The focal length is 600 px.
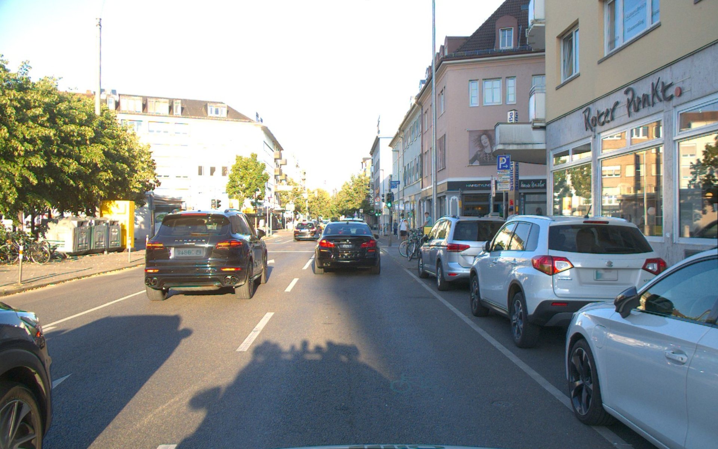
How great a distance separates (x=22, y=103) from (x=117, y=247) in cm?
807

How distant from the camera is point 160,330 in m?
8.36

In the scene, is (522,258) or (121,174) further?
(121,174)

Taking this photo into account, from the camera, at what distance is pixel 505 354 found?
706 cm

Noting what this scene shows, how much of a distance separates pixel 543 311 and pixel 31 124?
71.1 feet

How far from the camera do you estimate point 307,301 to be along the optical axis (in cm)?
1154

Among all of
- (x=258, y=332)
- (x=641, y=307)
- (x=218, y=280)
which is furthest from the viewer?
(x=218, y=280)

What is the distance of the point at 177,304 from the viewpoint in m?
11.1

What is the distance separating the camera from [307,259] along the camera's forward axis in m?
23.8

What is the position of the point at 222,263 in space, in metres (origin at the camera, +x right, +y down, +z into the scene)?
(-2.54, 0.72, 10.77)

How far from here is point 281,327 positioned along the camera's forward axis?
28.0ft

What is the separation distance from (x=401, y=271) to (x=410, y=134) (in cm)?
4248

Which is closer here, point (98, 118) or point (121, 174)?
point (98, 118)

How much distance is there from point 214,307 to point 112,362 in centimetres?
407

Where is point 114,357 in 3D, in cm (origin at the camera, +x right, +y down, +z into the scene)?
(-278, 145, 672)

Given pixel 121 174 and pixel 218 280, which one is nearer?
pixel 218 280

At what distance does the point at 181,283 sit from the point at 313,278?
5641mm

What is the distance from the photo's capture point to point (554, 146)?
1905 cm

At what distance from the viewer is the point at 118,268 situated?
20.9m

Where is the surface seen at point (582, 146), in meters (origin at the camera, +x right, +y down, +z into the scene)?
(7.10, -2.32, 19.69)

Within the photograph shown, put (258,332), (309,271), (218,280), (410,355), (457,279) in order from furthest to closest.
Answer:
(309,271) → (457,279) → (218,280) → (258,332) → (410,355)

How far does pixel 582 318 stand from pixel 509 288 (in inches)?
130

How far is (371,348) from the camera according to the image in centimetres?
727
